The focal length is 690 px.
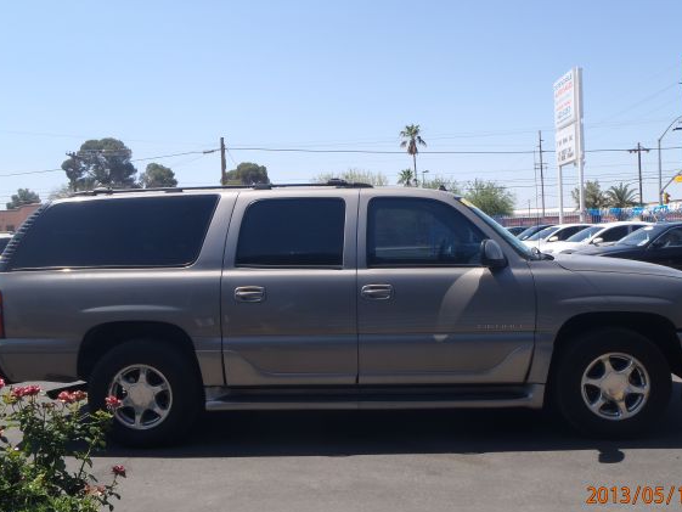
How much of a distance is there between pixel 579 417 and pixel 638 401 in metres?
0.47

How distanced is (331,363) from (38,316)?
226 cm

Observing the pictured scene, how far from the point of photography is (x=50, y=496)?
8.62 feet

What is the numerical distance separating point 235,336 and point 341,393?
0.91 m

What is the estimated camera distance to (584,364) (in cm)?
509

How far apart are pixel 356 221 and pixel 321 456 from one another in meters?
1.78

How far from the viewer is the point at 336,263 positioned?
5.24m

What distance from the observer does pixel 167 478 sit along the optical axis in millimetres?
4754

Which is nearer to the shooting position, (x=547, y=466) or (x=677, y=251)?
(x=547, y=466)

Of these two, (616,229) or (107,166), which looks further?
(107,166)

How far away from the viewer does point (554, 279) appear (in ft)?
16.8

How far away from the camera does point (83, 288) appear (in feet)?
17.3

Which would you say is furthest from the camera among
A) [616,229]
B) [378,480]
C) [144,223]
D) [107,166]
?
[107,166]

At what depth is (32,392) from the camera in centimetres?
285

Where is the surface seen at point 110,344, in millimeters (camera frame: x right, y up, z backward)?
(-1829, -704, -5492)

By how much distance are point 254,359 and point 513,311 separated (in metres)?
1.96

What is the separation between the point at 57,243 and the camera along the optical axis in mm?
5518

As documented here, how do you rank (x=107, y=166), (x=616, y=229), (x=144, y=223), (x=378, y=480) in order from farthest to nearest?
(x=107, y=166)
(x=616, y=229)
(x=144, y=223)
(x=378, y=480)

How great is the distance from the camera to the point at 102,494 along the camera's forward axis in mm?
2765

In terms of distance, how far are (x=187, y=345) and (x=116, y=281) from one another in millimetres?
731

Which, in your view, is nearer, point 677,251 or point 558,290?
point 558,290

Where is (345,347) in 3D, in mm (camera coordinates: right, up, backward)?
(37, -679, -5120)

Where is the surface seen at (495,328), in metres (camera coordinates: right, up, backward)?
(1.14, -0.54, -5.07)
